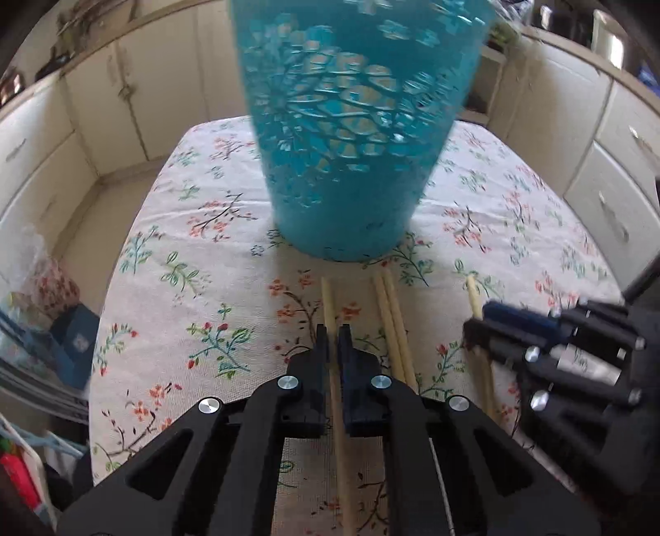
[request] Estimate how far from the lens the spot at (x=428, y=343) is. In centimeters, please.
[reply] The depth is 13.0 centimeters.
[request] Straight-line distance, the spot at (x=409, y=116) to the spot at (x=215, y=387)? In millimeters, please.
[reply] They're about 149 millimeters apart.
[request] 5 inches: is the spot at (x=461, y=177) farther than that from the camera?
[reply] yep
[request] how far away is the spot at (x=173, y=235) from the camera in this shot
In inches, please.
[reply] It's 6.6 inches away.
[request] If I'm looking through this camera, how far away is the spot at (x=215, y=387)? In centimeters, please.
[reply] Close to 10.9 centimeters.
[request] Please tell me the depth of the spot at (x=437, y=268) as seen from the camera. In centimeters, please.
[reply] I'd estimate 16.2 centimeters.
